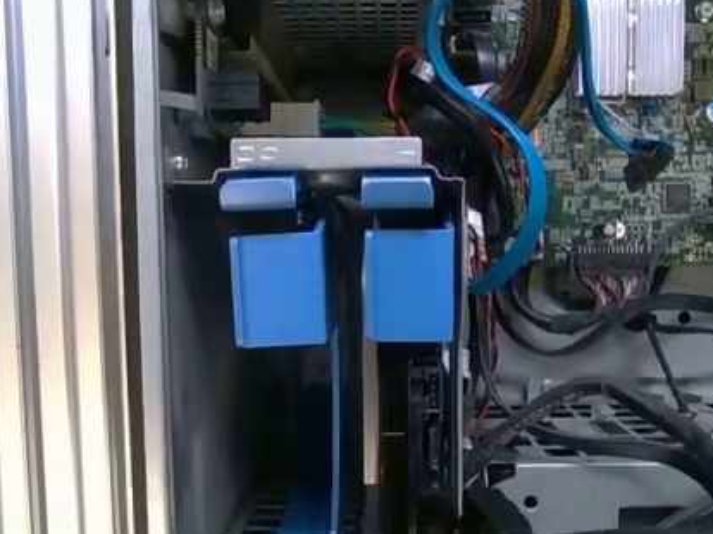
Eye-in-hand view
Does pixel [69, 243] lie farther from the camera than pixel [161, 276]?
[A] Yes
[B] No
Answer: A
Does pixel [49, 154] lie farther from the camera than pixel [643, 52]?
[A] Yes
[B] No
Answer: A
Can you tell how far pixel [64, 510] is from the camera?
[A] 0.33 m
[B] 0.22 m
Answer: A
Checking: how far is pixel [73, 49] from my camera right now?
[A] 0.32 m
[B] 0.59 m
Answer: A
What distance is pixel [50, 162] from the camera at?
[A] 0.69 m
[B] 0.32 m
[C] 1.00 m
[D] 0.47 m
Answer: B
